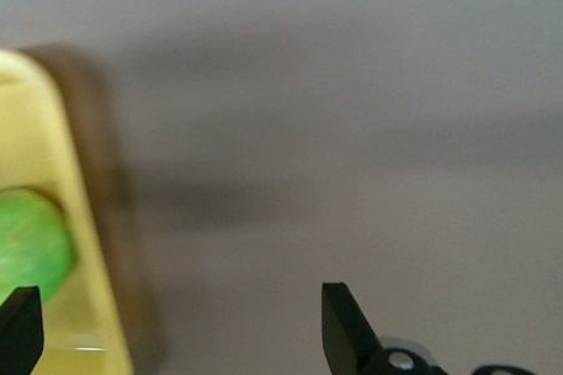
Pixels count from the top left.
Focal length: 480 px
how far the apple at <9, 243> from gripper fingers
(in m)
0.17
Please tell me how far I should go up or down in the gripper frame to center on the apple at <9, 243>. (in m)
down: 0.03
